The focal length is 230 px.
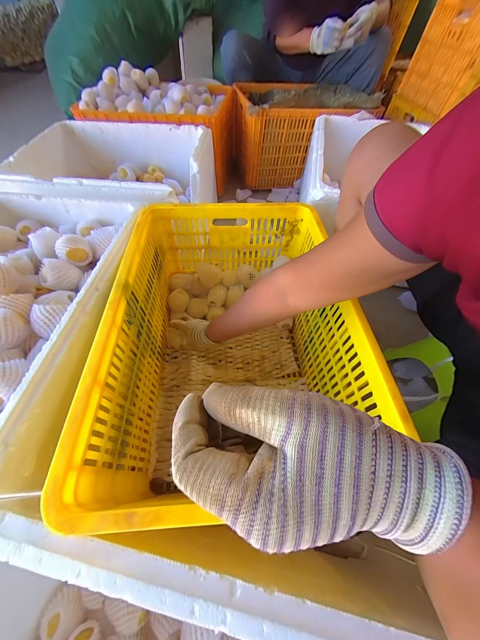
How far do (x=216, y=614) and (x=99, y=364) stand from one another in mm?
289

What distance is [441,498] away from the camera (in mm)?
104

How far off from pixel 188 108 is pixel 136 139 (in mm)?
243

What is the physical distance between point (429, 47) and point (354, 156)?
1.211 meters

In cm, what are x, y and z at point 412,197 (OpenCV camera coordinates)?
(13.9, -9.9, 18.6)

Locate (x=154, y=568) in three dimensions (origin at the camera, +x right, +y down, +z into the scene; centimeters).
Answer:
(-8.2, 23.9, 22.1)

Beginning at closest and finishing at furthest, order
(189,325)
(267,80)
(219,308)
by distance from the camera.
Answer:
1. (189,325)
2. (219,308)
3. (267,80)

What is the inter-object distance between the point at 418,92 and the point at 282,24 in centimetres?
71.3

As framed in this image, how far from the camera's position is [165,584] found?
21.4 centimetres

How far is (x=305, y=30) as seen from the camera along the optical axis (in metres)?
1.124

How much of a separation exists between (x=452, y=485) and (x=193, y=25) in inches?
97.57

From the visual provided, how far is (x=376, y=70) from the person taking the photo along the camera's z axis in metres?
1.108

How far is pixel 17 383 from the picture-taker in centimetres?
31.4

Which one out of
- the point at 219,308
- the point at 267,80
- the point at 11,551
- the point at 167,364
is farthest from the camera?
the point at 267,80

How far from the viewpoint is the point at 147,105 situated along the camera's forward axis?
0.943 m

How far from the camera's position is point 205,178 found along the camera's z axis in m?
0.957

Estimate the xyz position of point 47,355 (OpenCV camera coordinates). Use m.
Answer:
(-0.276, 0.050, 0.329)

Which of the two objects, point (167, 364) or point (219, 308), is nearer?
point (167, 364)

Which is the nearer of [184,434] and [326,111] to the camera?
[184,434]

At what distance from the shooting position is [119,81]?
3.144 feet

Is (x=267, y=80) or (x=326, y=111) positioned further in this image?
(x=267, y=80)

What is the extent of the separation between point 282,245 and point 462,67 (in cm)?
110.3

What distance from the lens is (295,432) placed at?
111mm
